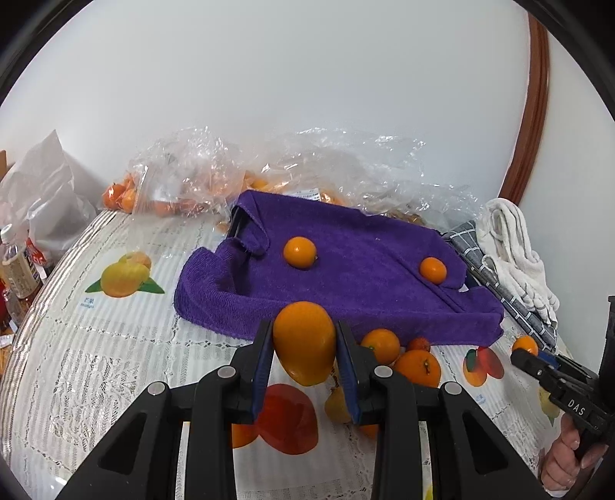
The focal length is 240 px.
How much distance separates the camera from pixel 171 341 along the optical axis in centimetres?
15.4

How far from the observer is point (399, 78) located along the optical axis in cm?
32.4

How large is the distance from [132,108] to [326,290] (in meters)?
0.465

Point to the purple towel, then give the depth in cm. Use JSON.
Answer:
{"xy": [365, 277], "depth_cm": 26.9}

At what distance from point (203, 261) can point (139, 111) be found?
0.379 meters

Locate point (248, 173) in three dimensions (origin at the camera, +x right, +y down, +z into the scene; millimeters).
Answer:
(-83, -139, 327)

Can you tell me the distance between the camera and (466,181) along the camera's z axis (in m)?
0.486

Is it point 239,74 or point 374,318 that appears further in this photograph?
point 239,74

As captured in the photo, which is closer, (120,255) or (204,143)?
(120,255)

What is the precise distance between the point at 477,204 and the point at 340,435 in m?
0.489

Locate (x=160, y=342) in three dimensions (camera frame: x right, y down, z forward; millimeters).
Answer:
(-109, 57, 149)

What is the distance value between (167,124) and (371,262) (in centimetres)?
41.6

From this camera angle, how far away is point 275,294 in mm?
213

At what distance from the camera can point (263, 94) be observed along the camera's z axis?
1.051 ft

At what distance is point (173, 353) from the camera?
0.147 m

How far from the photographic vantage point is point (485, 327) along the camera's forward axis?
212 mm

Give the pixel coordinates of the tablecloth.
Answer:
(96, 345)

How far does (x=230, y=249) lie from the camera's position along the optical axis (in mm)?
199

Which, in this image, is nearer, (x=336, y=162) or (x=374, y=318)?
(x=374, y=318)
